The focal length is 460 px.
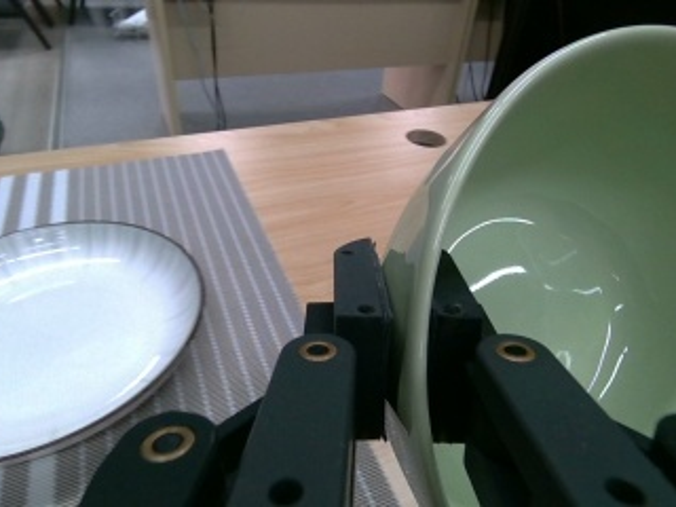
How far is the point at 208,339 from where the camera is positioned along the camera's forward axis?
29.6 centimetres

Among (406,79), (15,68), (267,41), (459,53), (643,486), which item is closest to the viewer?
(643,486)

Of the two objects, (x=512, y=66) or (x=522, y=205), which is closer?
(x=522, y=205)

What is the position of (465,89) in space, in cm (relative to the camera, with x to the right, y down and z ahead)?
(58.1, -74.4, 206.5)

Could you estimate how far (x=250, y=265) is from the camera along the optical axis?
0.356 meters

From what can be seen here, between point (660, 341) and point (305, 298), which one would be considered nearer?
point (660, 341)

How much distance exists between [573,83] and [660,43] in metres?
0.016

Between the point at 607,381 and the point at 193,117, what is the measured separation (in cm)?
187.0

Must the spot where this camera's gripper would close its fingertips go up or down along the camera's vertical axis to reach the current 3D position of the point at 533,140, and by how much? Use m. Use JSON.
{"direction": "up", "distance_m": 0.036}

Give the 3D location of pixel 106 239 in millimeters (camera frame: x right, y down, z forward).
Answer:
(-166, -10, 332)

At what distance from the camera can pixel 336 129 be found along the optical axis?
0.560 metres

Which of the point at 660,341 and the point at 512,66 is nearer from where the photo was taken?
the point at 660,341

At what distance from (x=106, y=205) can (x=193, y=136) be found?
0.154 m

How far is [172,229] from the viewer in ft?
1.262

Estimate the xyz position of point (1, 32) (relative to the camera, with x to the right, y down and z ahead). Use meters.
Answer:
(-2.100, -1.378, 2.889)

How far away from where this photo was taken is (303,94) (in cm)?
224.5

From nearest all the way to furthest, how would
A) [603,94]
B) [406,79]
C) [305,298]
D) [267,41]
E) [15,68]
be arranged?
[603,94], [305,298], [267,41], [406,79], [15,68]

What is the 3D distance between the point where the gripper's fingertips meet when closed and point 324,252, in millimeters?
261

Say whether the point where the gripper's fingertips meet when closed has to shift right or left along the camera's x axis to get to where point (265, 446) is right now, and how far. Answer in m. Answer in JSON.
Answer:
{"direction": "left", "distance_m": 0.020}

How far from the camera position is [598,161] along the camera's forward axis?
0.115m

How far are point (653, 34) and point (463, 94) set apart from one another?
2.166 meters

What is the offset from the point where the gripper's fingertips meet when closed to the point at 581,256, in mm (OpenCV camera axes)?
(58, -7, 17)

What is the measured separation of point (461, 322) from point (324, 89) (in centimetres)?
240.6

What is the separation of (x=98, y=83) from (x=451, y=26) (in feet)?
5.805

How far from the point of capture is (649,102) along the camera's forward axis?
0.099 meters

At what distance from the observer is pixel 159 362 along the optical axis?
0.268 metres

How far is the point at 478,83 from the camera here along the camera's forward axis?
2.053 m
